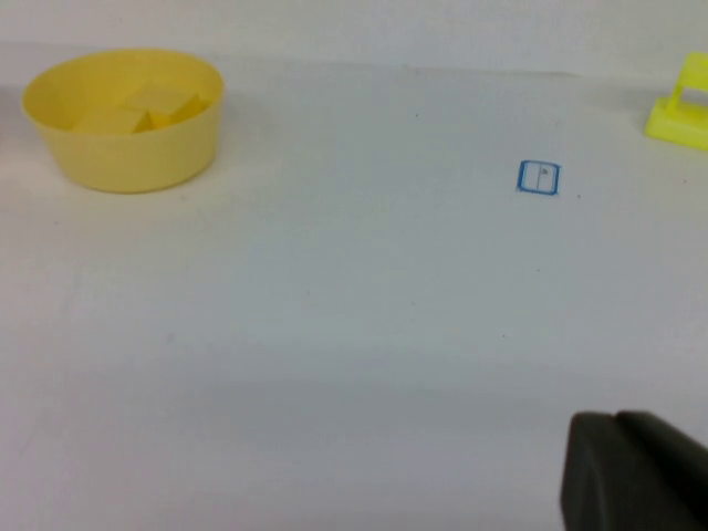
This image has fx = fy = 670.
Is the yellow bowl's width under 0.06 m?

no

